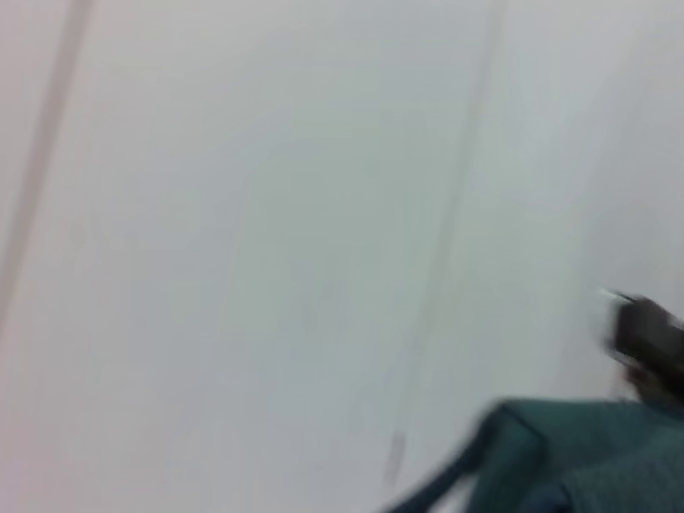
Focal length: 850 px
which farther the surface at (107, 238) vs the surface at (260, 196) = The surface at (260, 196).
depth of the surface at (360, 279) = 63.1 cm.
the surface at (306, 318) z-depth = 59.7 cm.
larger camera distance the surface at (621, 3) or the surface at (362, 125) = The surface at (621, 3).
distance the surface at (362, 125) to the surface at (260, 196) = 10.5 cm.
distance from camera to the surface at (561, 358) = 86.3 cm.
